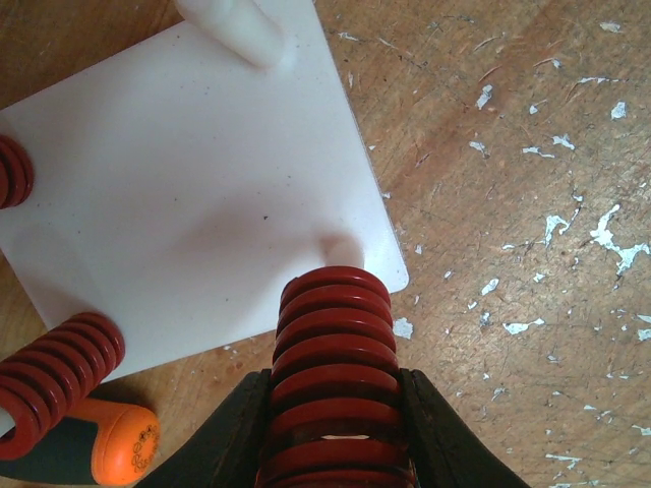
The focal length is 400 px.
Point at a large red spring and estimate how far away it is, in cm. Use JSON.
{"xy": [55, 370], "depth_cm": 14.0}
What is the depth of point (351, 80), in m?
0.152
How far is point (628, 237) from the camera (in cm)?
15.7
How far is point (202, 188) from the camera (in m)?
0.153
